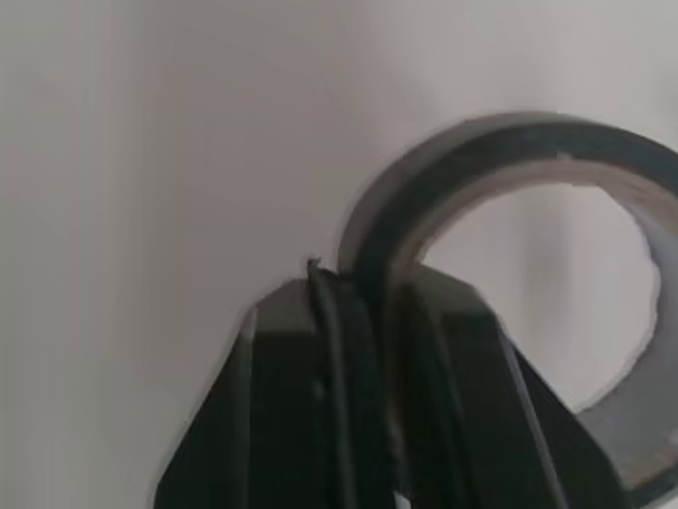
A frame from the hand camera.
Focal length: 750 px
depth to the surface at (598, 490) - 66mm.
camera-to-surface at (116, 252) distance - 137mm.
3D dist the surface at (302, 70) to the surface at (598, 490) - 89mm.
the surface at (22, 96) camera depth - 138mm.
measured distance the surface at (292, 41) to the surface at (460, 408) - 84mm.
